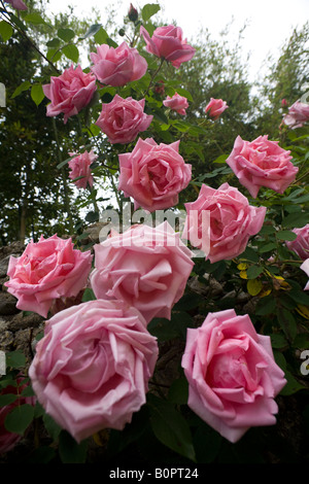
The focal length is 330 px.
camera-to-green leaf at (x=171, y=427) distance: 24.2 cm
